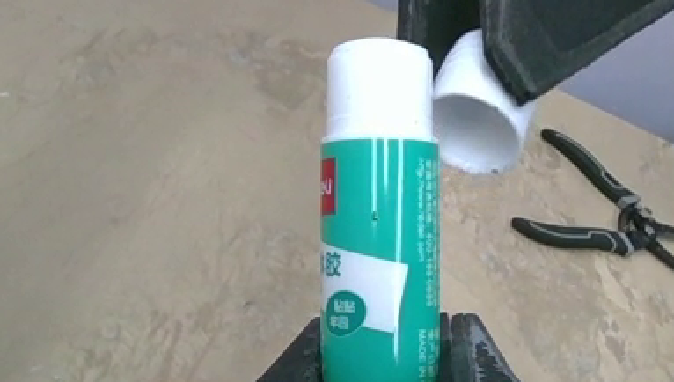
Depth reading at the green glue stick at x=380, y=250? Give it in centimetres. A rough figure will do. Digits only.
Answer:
11
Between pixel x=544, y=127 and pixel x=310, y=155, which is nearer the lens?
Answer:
pixel x=310, y=155
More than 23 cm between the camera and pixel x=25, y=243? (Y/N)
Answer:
Y
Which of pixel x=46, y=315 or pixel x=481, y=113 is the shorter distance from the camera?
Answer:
pixel x=481, y=113
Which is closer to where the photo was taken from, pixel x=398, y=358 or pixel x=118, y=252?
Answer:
pixel x=398, y=358
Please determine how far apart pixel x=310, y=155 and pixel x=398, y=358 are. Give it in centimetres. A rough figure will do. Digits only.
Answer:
47
